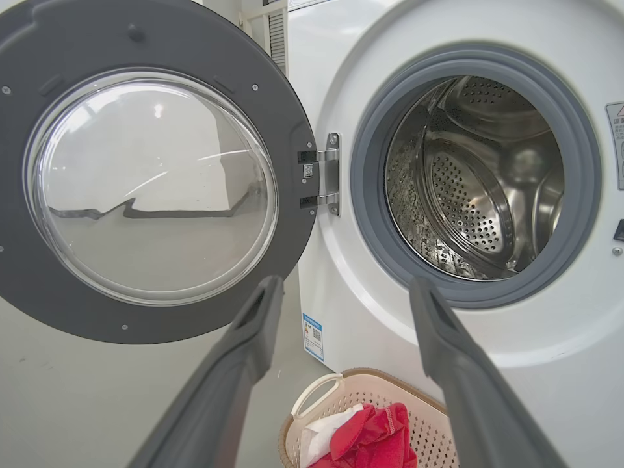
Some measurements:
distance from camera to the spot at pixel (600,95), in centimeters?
26.0 centimeters
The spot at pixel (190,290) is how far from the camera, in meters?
0.404 meters
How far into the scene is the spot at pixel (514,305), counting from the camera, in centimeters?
37.5 centimeters
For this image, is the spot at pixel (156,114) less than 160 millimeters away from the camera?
no
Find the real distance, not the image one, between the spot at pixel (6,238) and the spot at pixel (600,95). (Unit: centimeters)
61.6 centimeters
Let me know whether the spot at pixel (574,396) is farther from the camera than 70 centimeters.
no
